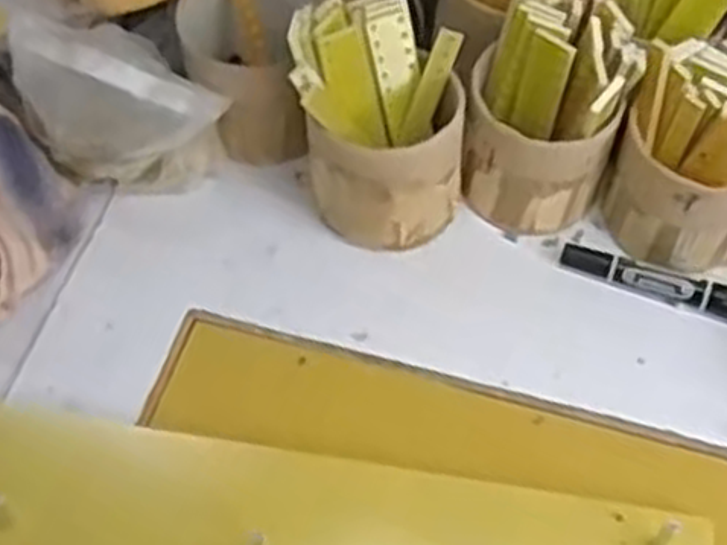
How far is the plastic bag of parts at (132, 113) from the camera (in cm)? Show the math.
Edge pixels: (20, 102), (228, 102)
Physical size ~ 13.2 cm
Size in pixels = 228 - 20 = 208 px
Focal length ~ 1110 px
Depth = focal length * physical size / size in pixels = 1110 * 13.2 / 208 = 70.4 cm
